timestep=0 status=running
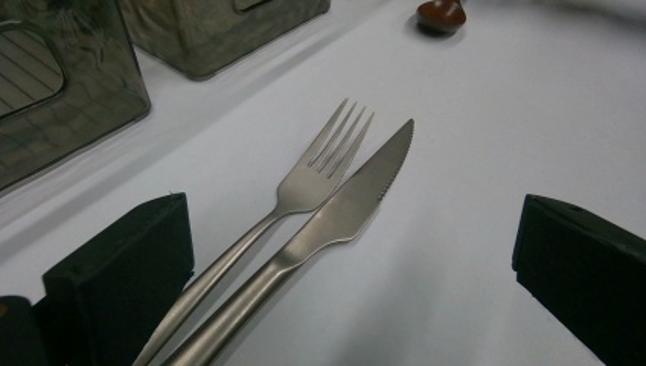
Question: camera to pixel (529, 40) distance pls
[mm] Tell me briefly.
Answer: I'd say 295 millimeters.

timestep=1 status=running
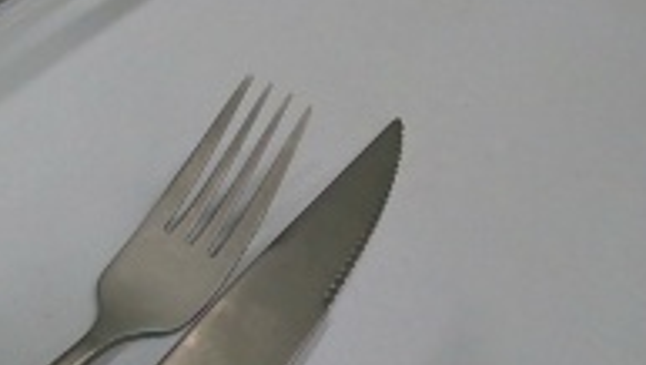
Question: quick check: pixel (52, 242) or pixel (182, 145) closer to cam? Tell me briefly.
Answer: Pixel (52, 242) is in front.

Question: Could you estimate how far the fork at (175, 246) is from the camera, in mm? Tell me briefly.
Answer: Depth: 163 millimeters.

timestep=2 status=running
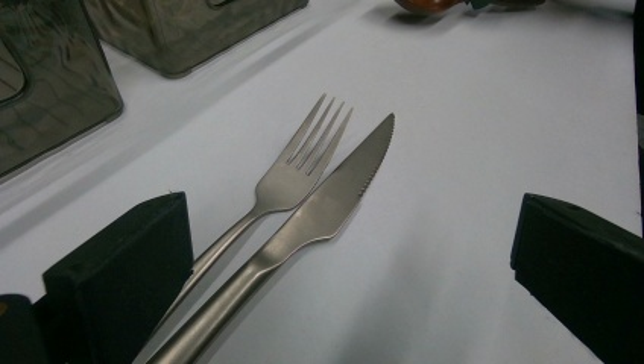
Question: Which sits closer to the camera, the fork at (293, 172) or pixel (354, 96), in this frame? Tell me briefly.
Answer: The fork at (293, 172) is closer.

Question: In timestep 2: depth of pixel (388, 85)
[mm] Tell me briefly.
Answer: Roughly 224 millimeters.

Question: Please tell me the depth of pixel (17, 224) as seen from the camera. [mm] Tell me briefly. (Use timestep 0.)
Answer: That's 136 millimeters.

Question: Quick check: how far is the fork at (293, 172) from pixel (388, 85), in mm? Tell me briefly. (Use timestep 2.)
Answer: The distance is about 103 millimeters.

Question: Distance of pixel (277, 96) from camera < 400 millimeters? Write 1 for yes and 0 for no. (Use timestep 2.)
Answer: 1

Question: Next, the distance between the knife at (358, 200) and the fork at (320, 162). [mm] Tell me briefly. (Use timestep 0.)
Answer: 30 millimeters

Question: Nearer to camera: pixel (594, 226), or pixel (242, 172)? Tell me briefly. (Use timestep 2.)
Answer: It's pixel (594, 226).

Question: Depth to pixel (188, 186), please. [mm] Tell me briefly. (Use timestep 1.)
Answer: Close to 176 millimeters.

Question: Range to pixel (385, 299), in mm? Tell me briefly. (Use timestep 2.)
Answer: The depth is 131 millimeters.

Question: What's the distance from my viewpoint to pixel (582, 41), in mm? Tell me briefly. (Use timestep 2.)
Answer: Looks like 303 millimeters.

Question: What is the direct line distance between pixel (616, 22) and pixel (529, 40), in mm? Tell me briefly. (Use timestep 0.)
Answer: Approximately 126 millimeters.

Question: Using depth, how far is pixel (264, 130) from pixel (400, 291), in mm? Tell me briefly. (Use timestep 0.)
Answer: I get 111 millimeters.

